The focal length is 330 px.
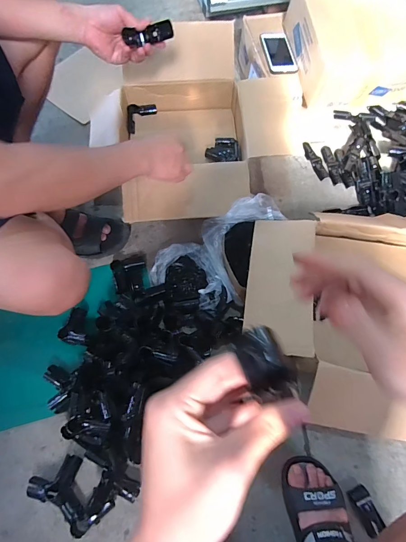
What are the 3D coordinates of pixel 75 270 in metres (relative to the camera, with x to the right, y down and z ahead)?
(-0.183, 0.000, 0.476)

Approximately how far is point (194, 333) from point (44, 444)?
0.39 m

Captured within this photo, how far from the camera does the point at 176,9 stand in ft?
4.03

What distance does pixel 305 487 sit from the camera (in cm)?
63.5

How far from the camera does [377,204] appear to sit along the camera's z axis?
2.933 feet

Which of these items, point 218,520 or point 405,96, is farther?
point 405,96

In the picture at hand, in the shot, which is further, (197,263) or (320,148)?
(320,148)

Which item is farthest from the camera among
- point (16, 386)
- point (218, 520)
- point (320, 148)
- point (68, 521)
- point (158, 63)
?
point (320, 148)

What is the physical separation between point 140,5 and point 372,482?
1.62m

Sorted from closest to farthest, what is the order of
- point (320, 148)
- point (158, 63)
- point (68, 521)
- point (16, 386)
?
point (68, 521) → point (16, 386) → point (158, 63) → point (320, 148)

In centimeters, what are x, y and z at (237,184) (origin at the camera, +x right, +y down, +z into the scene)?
(8.3, -20.5, 79.1)

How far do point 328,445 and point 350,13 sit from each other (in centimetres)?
95.0

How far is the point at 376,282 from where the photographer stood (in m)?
0.24

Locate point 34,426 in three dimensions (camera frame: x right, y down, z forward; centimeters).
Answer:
(-35.7, 32.9, 70.3)

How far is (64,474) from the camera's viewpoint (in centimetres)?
64.9

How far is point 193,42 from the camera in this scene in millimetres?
836

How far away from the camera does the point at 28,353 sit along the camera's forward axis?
0.76 meters

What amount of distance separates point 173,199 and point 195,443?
0.65 m

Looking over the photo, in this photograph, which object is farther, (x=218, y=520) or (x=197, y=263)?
(x=197, y=263)

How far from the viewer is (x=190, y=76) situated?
34.55 inches

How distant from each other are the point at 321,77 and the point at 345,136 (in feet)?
0.68

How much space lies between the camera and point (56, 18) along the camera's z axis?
61.2cm

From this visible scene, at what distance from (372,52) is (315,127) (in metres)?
0.24
